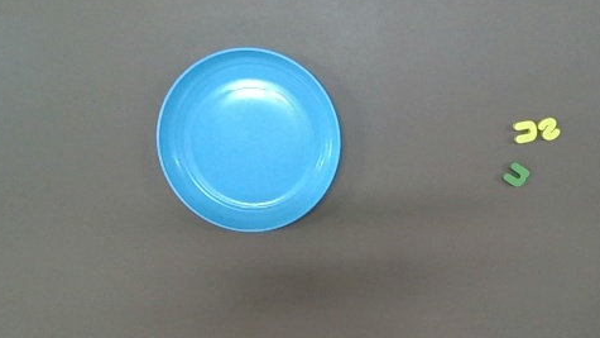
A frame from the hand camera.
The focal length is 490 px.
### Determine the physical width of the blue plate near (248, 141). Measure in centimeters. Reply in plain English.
The blue plate near (248, 141) has a width of 19.8 cm.

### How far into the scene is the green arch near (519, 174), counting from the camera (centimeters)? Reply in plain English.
The distance from the camera to the green arch near (519, 174) is 55.2 cm.

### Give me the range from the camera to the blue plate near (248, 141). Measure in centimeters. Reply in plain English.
Looking through the camera, the blue plate near (248, 141) is about 54.3 cm away.

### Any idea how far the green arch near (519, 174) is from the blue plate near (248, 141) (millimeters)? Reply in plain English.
The real-world distance between the green arch near (519, 174) and the blue plate near (248, 141) is approximately 307 mm.

